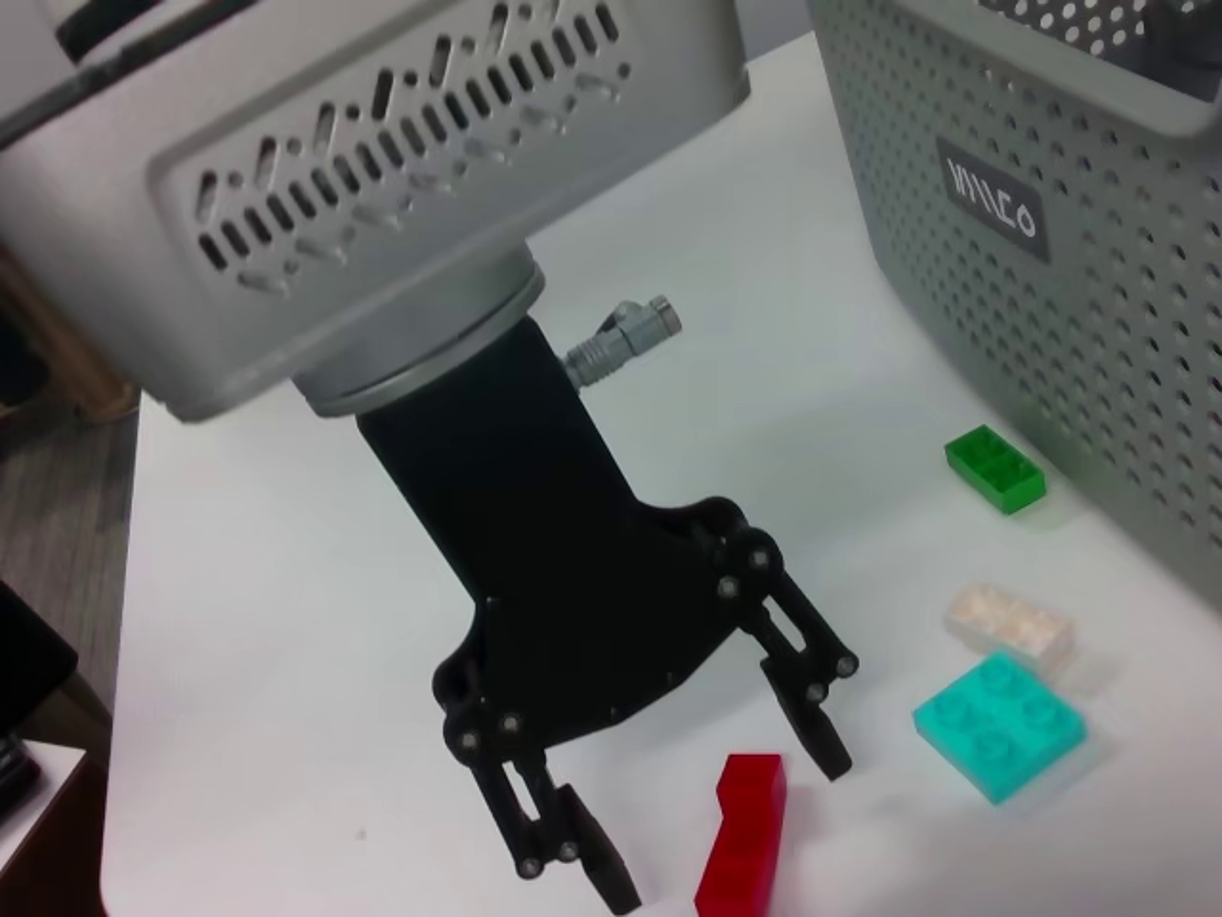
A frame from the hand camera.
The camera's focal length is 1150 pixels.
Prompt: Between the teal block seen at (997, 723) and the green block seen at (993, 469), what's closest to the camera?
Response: teal block

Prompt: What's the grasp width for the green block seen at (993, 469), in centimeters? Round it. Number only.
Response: 2

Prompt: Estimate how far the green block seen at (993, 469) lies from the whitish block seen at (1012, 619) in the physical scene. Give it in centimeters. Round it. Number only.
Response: 6

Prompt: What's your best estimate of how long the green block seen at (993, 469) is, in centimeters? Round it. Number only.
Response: 3

